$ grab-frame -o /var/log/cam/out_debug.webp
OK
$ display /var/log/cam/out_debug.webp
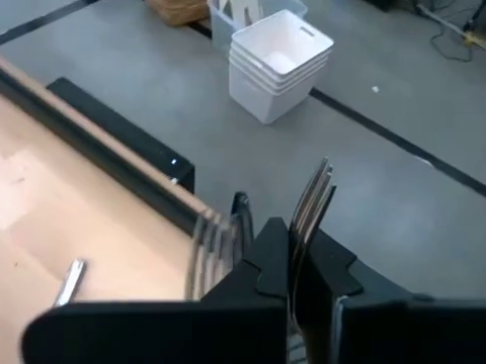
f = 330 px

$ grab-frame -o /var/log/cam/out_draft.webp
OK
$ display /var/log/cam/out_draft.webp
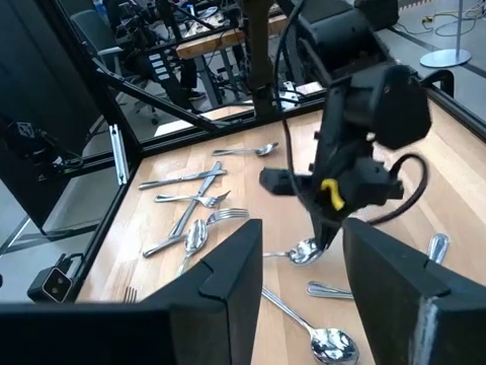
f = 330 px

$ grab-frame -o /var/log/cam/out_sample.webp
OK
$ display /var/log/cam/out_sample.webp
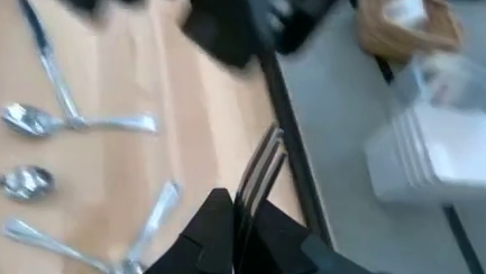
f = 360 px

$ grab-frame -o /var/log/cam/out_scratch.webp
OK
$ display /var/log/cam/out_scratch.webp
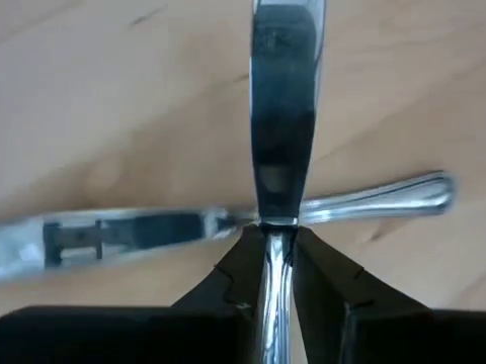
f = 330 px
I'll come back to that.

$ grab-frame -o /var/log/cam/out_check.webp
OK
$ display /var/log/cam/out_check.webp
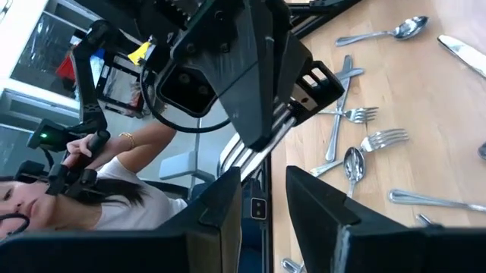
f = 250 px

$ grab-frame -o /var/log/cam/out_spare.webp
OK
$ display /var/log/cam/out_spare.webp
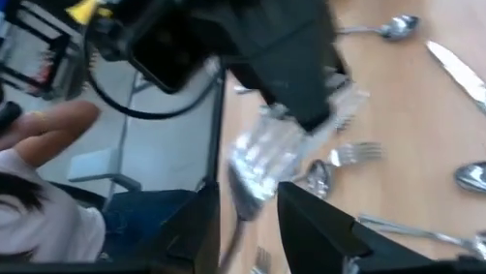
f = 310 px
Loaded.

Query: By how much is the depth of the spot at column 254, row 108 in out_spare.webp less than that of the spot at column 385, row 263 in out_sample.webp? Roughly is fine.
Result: 0.9 m
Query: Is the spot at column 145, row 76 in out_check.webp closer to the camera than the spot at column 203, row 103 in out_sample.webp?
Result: yes
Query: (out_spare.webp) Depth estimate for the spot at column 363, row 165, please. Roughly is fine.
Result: about 0.5 m
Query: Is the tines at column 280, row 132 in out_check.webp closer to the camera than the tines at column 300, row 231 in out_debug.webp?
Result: no
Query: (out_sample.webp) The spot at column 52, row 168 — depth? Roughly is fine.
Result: about 0.4 m
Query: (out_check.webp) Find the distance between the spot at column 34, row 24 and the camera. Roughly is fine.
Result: about 3.7 m
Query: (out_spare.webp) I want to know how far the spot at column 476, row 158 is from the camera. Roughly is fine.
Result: about 0.4 m
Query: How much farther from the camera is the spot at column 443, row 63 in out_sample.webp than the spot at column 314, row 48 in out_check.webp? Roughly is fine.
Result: 1.1 m
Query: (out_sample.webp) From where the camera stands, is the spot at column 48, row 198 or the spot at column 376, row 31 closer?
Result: the spot at column 48, row 198
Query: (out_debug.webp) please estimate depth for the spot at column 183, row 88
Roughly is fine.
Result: about 1.6 m
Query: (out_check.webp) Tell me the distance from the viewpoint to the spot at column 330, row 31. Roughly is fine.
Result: about 0.6 m
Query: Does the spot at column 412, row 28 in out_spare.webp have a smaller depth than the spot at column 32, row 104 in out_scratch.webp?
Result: no
